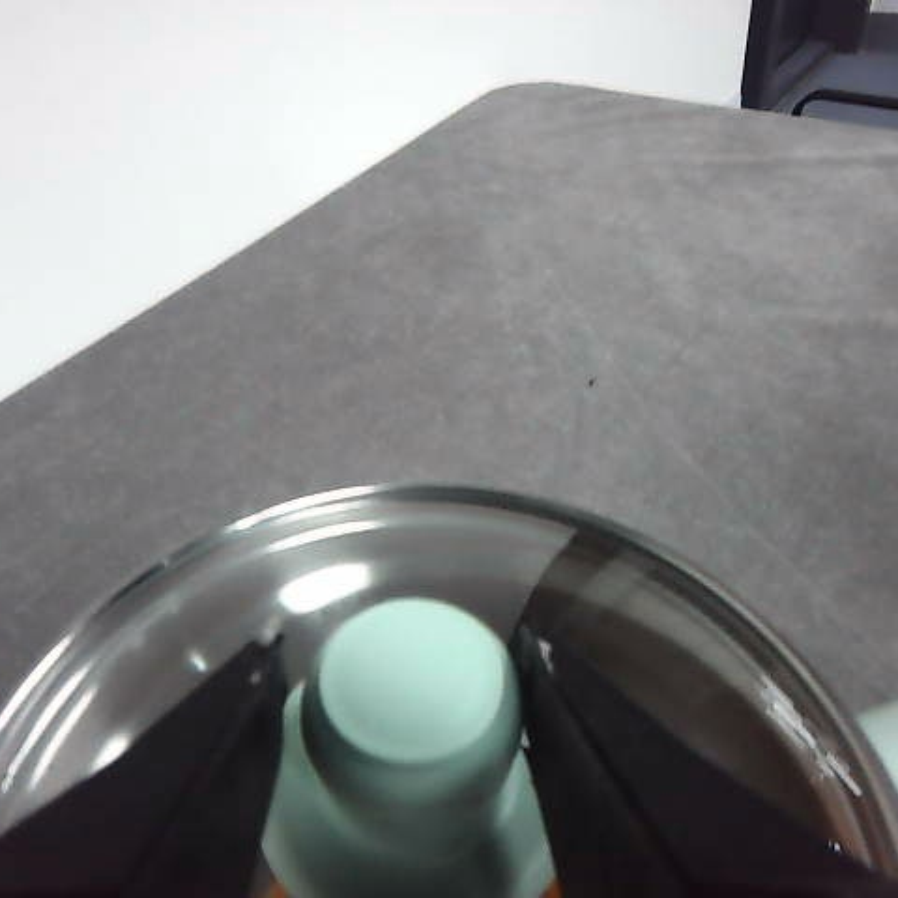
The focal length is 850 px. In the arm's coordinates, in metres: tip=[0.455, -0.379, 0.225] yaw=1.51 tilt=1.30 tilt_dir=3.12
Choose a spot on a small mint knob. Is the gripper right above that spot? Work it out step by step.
Small mint knob: pixel (408, 702)
Going straight down, the gripper lands at: (410, 653)
Gap right in the image ≈ 0.000 m
Gap up in the image ≈ -0.009 m
Image right, in the arm's axes = (cos(yaw), sin(yaw)) = (cos(1.51), sin(1.51)) = (0.061, 0.998)
Image up, in the arm's axes = (-sin(yaw), cos(yaw)) = (-0.998, 0.061)
Move = gap right × image right + gap up × image up = 0.000 × (0.061, 0.998) + (-0.009) × (-0.998, 0.061) = (0.009, -0.001) m
Target = tip + move = (0.455, -0.379) + (0.009, -0.001) = (0.464, -0.380) m
Distance to move = √(0.009² + (-0.001)²) = 0.009 m
Lined up (within 0.02 m)? 0.009 < 0.02, so yes
